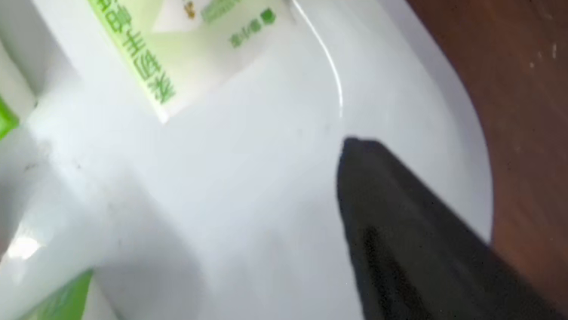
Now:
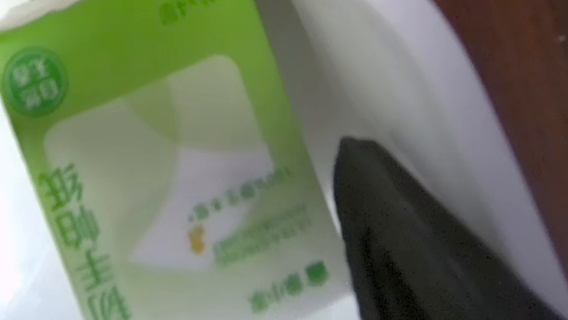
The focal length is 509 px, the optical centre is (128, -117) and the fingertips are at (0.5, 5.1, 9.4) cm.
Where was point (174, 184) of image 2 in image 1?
out of view
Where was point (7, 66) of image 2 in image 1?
out of view
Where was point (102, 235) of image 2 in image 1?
[133, 20]
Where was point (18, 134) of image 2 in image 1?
out of view
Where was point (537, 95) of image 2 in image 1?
out of view
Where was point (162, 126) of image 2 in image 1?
out of view
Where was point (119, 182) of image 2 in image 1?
out of view
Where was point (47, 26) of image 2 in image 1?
out of view
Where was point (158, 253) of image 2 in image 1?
[168, 23]
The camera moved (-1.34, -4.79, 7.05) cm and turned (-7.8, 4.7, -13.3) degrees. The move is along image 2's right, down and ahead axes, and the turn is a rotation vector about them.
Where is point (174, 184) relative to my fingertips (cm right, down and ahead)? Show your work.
Match in image 1: out of view, so can't triangulate
Estimated depth ≈ 10.0 cm
Right of the camera ≈ 0.9 cm
Down from the camera ≈ 5.5 cm
Offset = (right, down, depth) − fingertips = (0.9, 5.5, 10.0) − (0.5, 5.1, 9.4) = (0.4, 0.4, 0.6) cm
Is that point where the fingertips would close? yes
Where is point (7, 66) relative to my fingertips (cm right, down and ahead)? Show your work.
Match in image 1: out of view, so can't triangulate
Estimated depth ≈ 9.9 cm
Right of the camera ≈ -2.4 cm
Down from the camera ≈ 3.3 cm
Offset = (right, down, depth) − fingertips = (-2.4, 3.3, 9.9) − (0.5, 5.1, 9.4) = (-2.9, -1.8, 0.5) cm
Is that point where the fingertips would close? maybe
